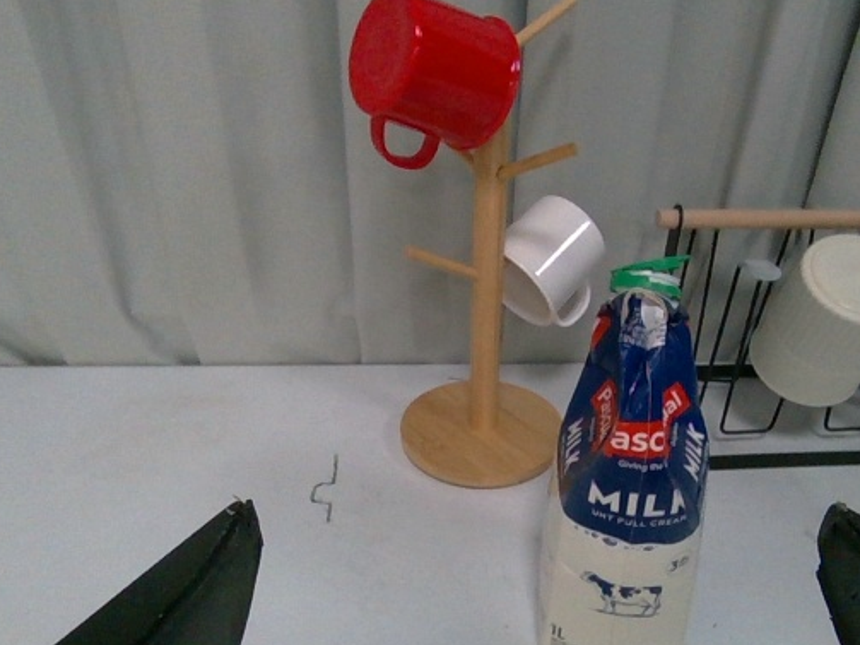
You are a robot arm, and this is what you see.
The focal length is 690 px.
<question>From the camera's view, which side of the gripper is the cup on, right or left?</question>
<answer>right</answer>
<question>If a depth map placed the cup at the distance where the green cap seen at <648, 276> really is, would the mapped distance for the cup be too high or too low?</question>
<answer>too low</answer>
